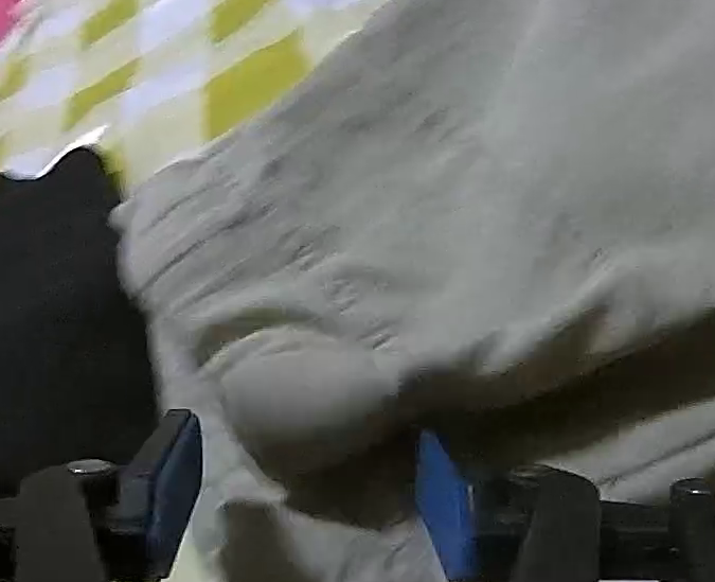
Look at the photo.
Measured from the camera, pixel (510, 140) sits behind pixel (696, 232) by 3.2 cm.
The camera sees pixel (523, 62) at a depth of 20.3 cm.
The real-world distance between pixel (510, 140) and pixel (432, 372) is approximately 6.5 cm.
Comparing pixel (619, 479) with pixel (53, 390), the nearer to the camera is pixel (619, 479).
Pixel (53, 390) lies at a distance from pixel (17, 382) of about 1.5 cm.
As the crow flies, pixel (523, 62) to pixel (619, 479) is 11.2 cm.
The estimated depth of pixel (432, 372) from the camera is 16.1 cm.
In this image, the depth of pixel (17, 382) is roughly 22.2 cm.
